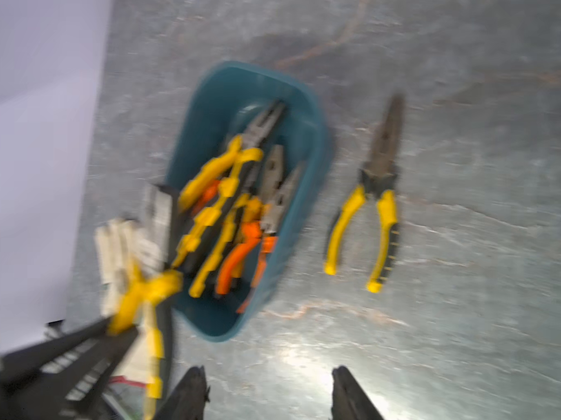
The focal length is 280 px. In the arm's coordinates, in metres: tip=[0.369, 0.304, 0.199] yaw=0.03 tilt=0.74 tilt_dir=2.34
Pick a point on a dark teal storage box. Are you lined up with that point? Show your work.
Dark teal storage box: at (236, 90)
Going straight down, the gripper lands at: (372, 299)
Gap right in the image ≈ -0.129 m
Gap up in the image ≈ 0.203 m
Image right, in the arm's axes = (cos(yaw), sin(yaw)) = (cos(0.03), sin(0.03)) = (1.000, 0.030)
Image up, in the arm's axes = (-sin(yaw), cos(yaw)) = (-0.030, 1.000)
Move = gap right × image right + gap up × image up = -0.129 × (1.000, 0.030) + 0.203 × (-0.030, 1.000) = (-0.135, 0.199) m
Target = tip + move = (0.369, 0.304) + (-0.135, 0.199) = (0.234, 0.503) m
Length of the move = √((-0.135)² + 0.199²) = 0.240 m
Lined up (within 0.02 m)? 0.240 ≥ 0.02, so no
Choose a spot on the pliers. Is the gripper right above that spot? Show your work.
Pliers: at (378, 171)
Going straight down, the gripper lands at: (372, 299)
Gap right in the image ≈ 0.009 m
Gap up in the image ≈ 0.107 m
Image right, in the arm's axes = (cos(yaw), sin(yaw)) = (cos(0.03), sin(0.03)) = (1.000, 0.030)
Image up, in the arm's axes = (-sin(yaw), cos(yaw)) = (-0.030, 1.000)
Move = gap right × image right + gap up × image up = 0.009 × (1.000, 0.030) + 0.107 × (-0.030, 1.000) = (0.006, 0.107) m
Target = tip + move = (0.369, 0.304) + (0.006, 0.107) = (0.375, 0.411) m
Length of the move = √(0.006² + 0.107²) = 0.107 m
Lined up (within 0.02 m)? 0.107 ≥ 0.02, so no
